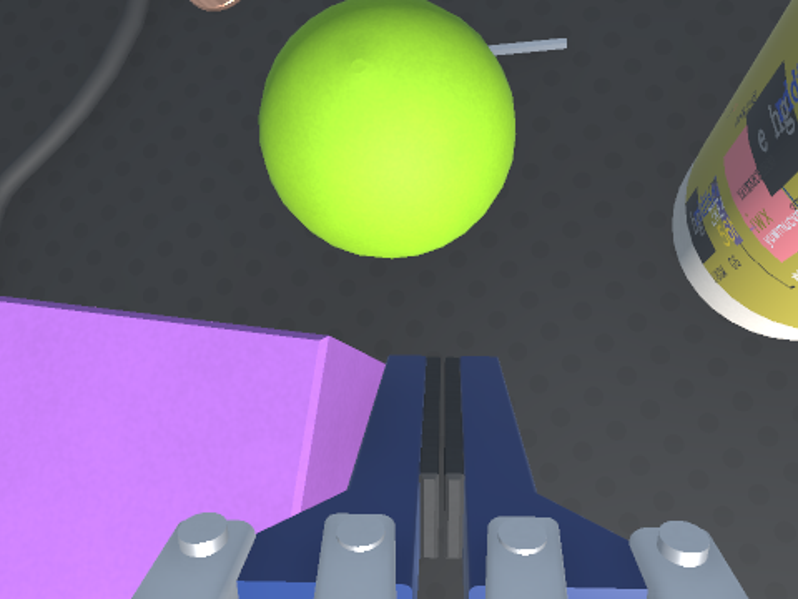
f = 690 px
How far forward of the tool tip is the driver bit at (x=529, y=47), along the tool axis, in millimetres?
Approx. 97 millimetres.
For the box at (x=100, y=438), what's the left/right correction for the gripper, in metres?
Left: 0.04 metres.
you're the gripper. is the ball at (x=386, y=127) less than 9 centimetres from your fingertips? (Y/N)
Y.
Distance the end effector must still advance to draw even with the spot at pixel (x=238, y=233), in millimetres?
Approx. 82 millimetres.
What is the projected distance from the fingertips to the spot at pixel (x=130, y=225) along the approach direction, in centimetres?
Approx. 9 centimetres.
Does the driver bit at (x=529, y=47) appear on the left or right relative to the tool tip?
Right.
